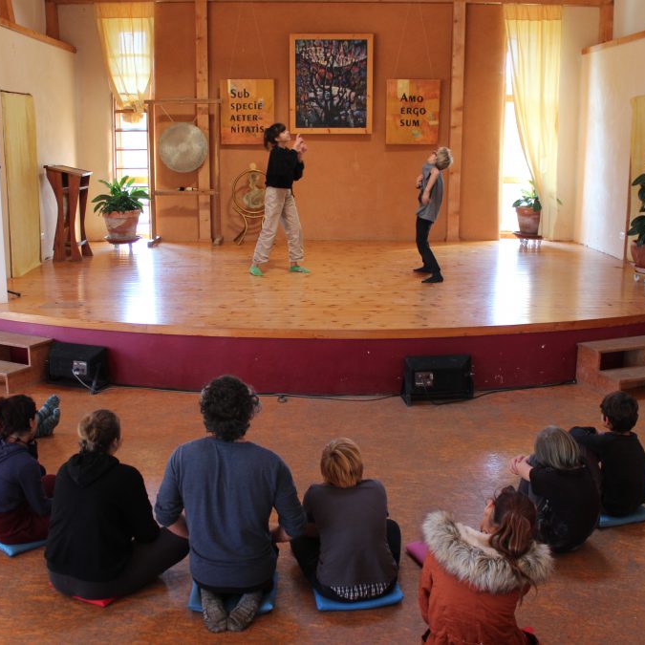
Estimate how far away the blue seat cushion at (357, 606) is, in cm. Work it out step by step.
Edges: (314, 602), (404, 595)
Actual size ~ 36.2 cm
Size in the image = sqrt((404 - 314)**2 + (602 - 595)**2) = 90 px
Focal length ~ 860 px
Distance from the camera = focal length * actual size / size in the image = 860 * 36.2 / 90 = 345.9 cm
